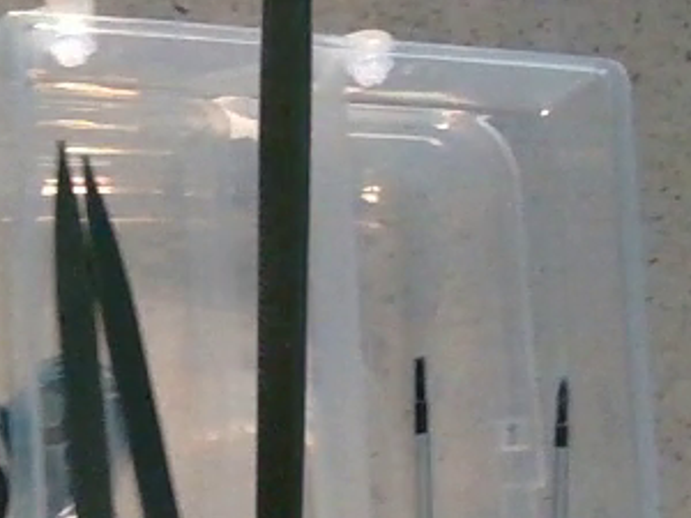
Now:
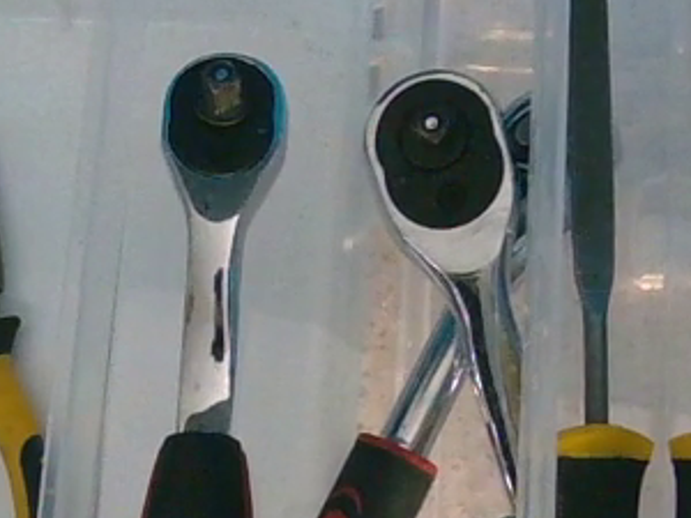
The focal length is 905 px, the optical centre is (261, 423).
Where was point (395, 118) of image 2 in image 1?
out of view
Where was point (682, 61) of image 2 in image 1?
[236, 202]
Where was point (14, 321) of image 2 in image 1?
out of view
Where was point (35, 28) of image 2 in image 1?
out of view
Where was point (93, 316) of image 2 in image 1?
out of view
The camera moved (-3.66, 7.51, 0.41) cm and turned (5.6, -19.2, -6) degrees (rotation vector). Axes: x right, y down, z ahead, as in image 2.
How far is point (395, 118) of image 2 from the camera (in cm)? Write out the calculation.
In image 1: out of view, so can't triangulate
Depth by eye ≈ 17.4 cm
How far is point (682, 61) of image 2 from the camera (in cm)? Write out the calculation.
In image 1: (236, 202)
Lens distortion: small
With the camera's turn undone = (236, 202) rotated by (-5.6, 19.2, 6) degrees = (565, 300)
Shift in y = 300 − 61 = 239 px
Pixels from centre = 300 − 423 = -123 px
Depth = (focal length × move down − pixels from centre × move ahead) / shift = (905 × 7.51 − (-123) × 0.41) / 239 = (6796.55 − (-50.43)) / 239 = 6846.98 / 239 = 28.6 cm
